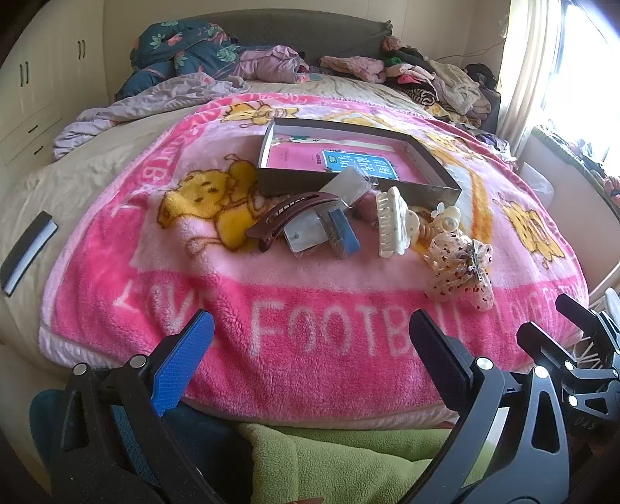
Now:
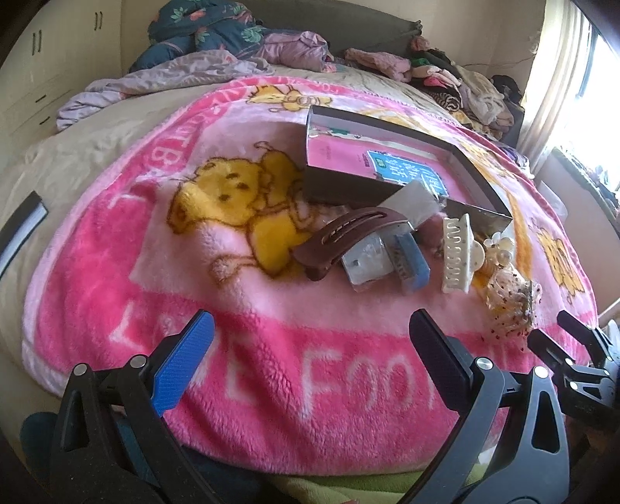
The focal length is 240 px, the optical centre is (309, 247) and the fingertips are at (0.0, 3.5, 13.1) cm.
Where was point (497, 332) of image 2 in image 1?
[440, 288]
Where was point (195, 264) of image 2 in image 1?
[176, 247]
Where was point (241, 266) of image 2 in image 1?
[208, 243]
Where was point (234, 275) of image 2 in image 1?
[202, 249]
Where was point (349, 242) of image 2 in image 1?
[284, 218]
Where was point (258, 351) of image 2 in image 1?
[217, 300]
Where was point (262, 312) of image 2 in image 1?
[222, 273]
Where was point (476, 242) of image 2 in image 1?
[410, 211]
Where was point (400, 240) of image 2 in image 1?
[331, 214]
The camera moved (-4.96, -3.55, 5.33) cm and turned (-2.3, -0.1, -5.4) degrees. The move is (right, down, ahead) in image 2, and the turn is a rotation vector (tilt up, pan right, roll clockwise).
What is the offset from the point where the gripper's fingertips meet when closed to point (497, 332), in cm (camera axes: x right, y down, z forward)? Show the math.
Same point in image 1: (440, 288)
Lens distortion: too large to triangulate
Depth by eye ≈ 16.6 cm
Right of the camera ≈ 18.0 cm
Down from the camera ≈ 8.1 cm
Offset = (right, down, depth) − fingertips = (18.0, 8.1, 16.6) − (0.0, 3.5, 13.1) = (18.0, 4.6, 3.5) cm
Between the fingers? no
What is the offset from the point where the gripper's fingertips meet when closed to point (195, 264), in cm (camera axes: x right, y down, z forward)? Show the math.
Same point in image 1: (176, 247)
Lens distortion: too large to triangulate
Depth by eye ≈ 17.0 cm
Right of the camera ≈ -8.8 cm
Down from the camera ≈ 1.4 cm
Offset = (right, down, depth) − fingertips = (-8.8, 1.4, 17.0) − (0.0, 3.5, 13.1) = (-8.8, -2.1, 3.9) cm
Between the fingers? no
